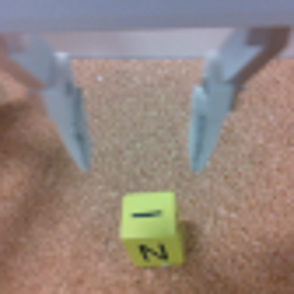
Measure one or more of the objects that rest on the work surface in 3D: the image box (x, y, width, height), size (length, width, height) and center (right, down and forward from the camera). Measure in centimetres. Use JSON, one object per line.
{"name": "yellow cube", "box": [119, 192, 67, 74], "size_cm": [3.7, 3.3, 3.8], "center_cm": [0.5, 5.5, 24.3]}

